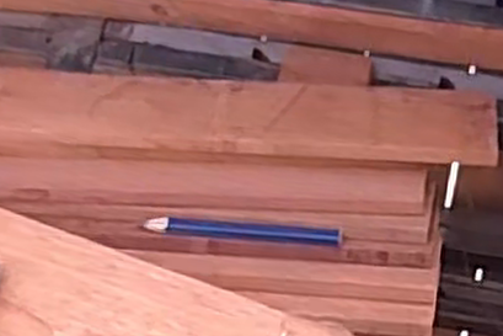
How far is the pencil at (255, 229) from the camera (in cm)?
56.1
